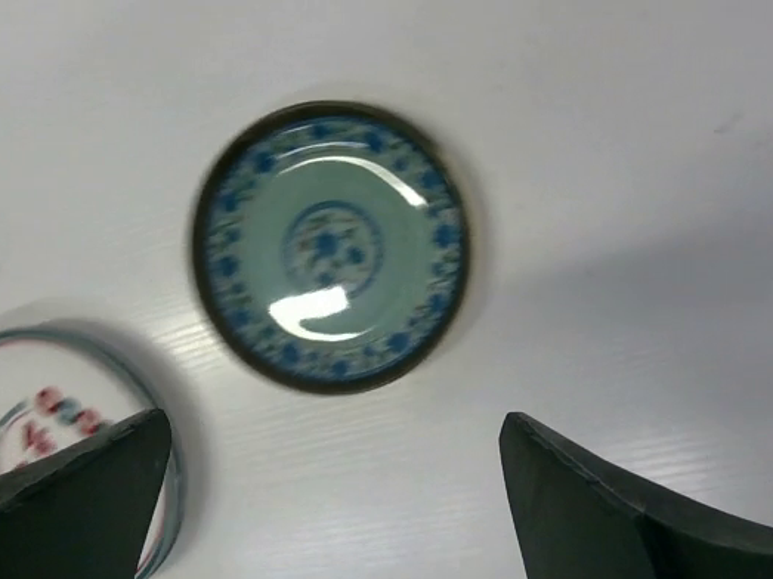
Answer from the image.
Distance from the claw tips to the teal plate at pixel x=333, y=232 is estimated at 7 in.
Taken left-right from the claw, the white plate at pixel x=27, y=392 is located 8 in left.
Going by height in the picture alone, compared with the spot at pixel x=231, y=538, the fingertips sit higher.
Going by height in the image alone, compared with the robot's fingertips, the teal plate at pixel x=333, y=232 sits higher.
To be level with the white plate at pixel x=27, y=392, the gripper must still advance 5 in.
